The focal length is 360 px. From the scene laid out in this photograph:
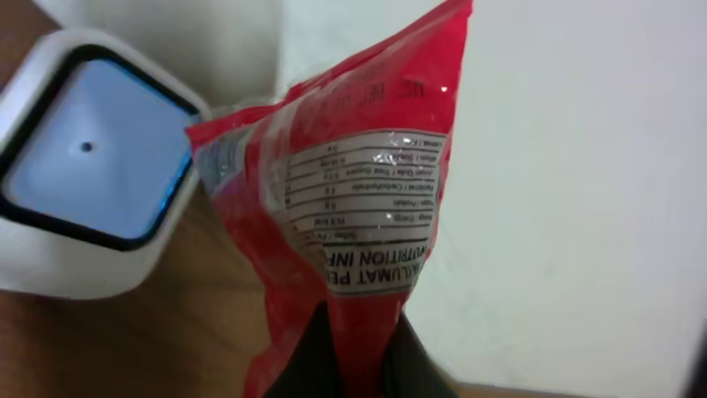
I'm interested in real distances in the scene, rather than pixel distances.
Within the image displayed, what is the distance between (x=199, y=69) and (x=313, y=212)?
206mm

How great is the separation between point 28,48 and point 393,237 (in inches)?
10.43

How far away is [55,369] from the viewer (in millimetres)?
202

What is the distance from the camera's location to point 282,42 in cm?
21.0

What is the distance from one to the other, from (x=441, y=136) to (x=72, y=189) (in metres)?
0.171

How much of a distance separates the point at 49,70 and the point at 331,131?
0.150 metres

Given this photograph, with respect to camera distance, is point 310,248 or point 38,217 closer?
point 310,248

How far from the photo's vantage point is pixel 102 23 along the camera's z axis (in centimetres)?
22.4

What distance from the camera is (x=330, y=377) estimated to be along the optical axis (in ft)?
0.202

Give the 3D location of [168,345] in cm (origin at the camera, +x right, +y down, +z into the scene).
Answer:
(-13.2, 10.7, 25.8)

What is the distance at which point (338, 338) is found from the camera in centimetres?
7.1

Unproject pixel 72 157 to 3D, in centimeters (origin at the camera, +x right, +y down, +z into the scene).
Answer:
(-12.5, -1.8, 16.0)

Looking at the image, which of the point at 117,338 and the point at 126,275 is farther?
the point at 117,338

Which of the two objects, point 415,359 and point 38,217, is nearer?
point 415,359

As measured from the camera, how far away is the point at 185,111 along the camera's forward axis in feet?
0.639

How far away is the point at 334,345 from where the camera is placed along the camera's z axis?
7.0 centimetres

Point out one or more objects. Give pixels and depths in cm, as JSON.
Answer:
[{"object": "red snack packet", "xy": [354, 189], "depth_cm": 7.0}, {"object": "white scanner", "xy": [82, 181], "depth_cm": 16.4}]

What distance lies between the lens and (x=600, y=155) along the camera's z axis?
301 millimetres
